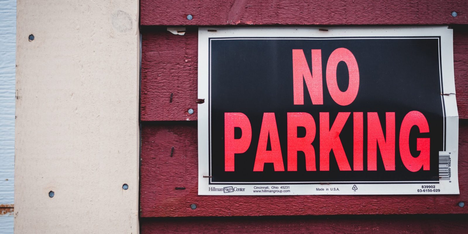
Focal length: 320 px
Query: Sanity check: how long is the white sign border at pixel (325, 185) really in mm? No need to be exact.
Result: About 304 millimeters.
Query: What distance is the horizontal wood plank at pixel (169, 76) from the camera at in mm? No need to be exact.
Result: About 378 millimeters.
